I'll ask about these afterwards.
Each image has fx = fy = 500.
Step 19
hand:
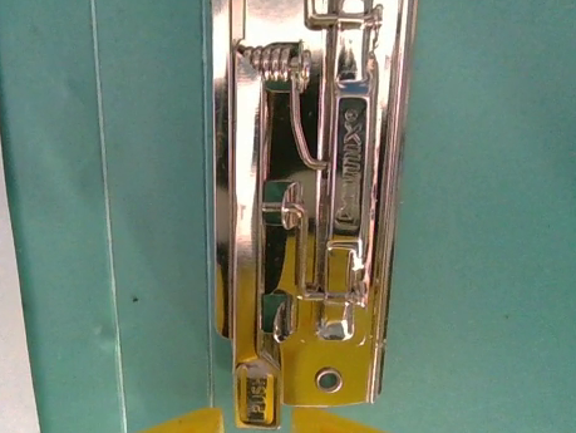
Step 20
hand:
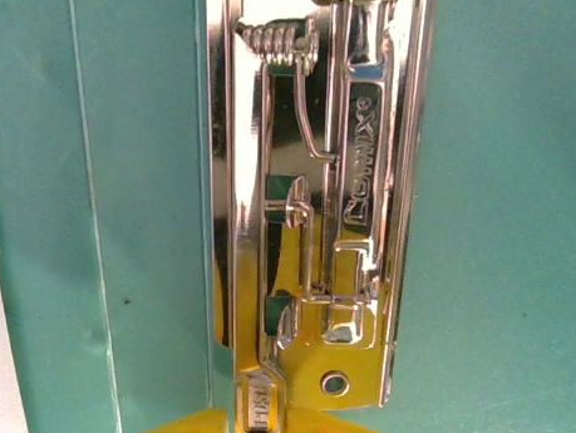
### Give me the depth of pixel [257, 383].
3.5 inches

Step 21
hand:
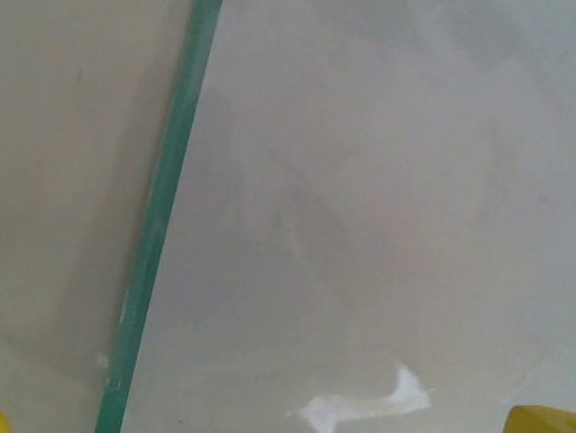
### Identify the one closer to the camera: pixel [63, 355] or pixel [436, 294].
pixel [63, 355]

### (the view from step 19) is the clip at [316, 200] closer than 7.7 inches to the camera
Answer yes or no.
yes

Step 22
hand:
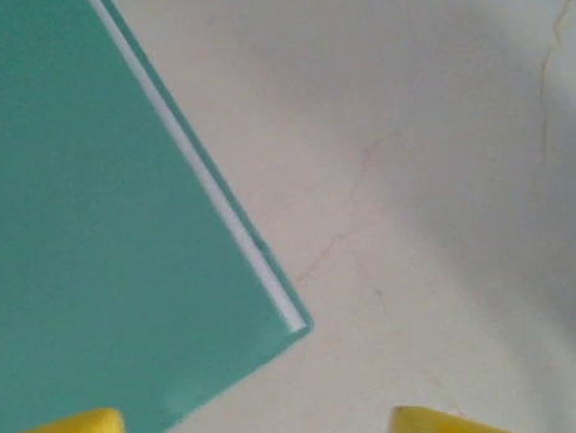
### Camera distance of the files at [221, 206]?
10.1 inches

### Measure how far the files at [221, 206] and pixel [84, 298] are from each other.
3.3 inches

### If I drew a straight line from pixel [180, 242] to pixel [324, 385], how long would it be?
4.1 inches

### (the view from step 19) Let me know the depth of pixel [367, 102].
3.2 inches

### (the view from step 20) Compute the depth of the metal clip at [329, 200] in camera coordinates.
3.2 inches

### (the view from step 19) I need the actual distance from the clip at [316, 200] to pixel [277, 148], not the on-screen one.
0.4 inches

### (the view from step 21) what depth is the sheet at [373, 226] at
5.3 inches

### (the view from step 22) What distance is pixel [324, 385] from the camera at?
9.8 inches

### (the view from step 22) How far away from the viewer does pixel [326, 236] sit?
10.4 inches

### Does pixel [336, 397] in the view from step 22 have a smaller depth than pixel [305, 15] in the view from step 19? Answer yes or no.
no

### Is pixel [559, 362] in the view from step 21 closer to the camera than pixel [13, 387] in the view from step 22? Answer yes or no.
yes

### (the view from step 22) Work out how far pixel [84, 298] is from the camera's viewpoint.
9.2 inches

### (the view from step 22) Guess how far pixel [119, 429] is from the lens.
3.5 inches

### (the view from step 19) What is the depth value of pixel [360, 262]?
3.5 inches

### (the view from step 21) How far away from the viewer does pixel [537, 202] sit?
5.7 inches

